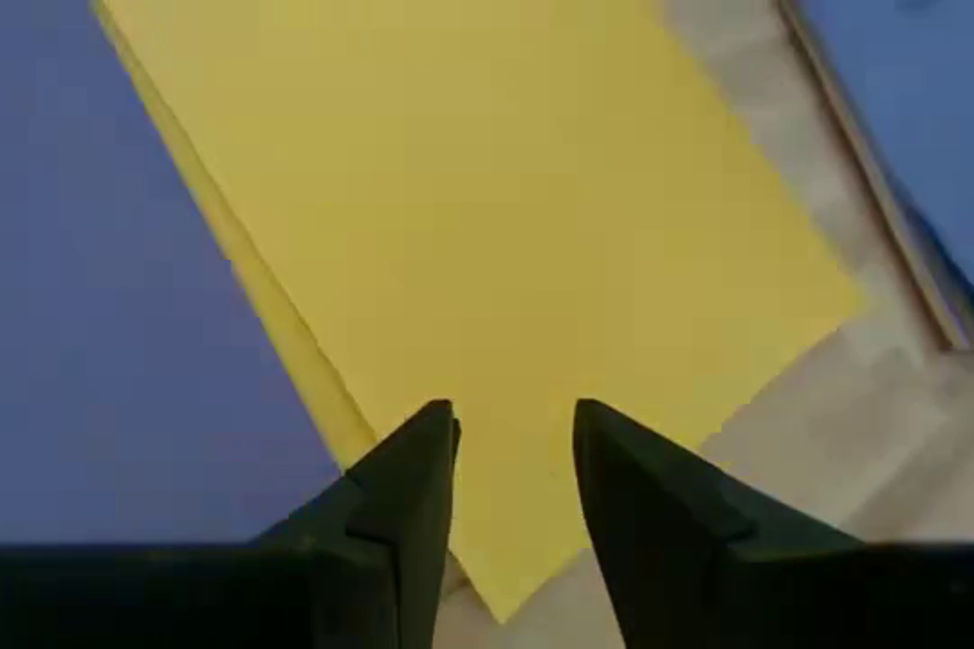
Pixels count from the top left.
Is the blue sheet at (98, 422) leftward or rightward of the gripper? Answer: Left.
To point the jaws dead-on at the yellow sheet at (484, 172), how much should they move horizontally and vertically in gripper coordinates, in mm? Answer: 3 millimetres left, then 34 millimetres up.
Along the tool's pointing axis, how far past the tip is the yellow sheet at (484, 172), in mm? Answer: 162 millimetres.
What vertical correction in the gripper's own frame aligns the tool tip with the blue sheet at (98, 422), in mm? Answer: 36 millimetres down.
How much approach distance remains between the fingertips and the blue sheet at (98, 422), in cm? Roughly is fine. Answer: 7 centimetres.
